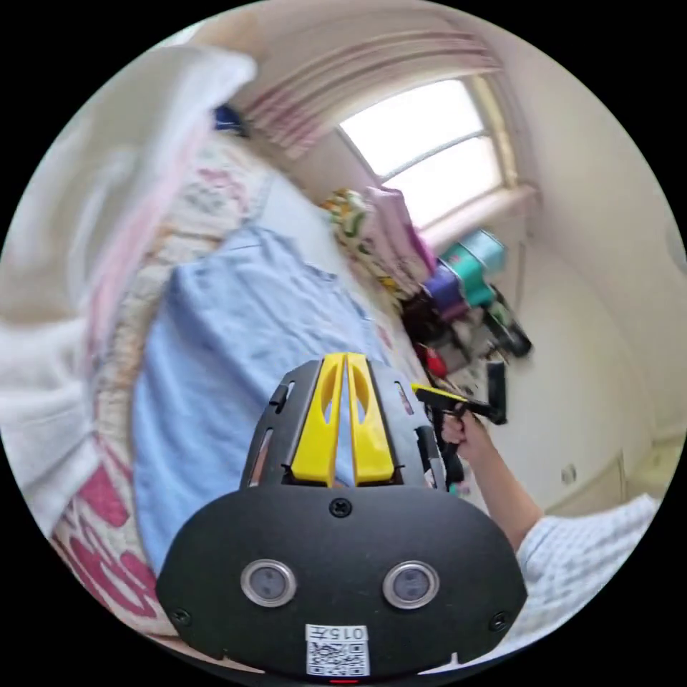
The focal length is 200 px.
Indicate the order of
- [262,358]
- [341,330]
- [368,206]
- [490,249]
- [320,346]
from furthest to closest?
[490,249] > [368,206] > [341,330] > [320,346] > [262,358]

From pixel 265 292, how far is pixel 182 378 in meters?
0.241

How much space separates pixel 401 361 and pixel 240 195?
1035 mm

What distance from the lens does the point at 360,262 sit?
1.380 meters

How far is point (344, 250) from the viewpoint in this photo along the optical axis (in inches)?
49.51

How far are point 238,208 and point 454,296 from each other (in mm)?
2218

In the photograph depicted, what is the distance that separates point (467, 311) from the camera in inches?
84.21

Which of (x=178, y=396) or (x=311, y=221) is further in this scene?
(x=311, y=221)

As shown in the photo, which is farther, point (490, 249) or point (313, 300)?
point (490, 249)

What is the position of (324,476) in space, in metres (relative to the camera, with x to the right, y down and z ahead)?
(-0.007, 0.042, 0.059)

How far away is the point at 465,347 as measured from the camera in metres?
2.158

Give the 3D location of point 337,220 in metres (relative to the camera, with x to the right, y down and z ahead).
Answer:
(-0.054, -0.889, 1.215)

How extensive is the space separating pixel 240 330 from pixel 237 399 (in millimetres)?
108

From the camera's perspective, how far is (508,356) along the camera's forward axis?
2009mm

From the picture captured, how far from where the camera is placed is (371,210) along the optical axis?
1146 millimetres

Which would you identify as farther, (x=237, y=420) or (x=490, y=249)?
(x=490, y=249)

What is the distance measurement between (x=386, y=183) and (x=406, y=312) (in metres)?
1.385

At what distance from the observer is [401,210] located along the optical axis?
112.3 centimetres

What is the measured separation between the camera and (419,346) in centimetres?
232.7

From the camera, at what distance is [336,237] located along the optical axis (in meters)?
1.237

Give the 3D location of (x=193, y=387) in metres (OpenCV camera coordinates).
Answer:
(-0.163, 0.040, 0.178)

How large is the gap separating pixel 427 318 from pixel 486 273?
0.909 m

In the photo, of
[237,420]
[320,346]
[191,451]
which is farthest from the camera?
[320,346]
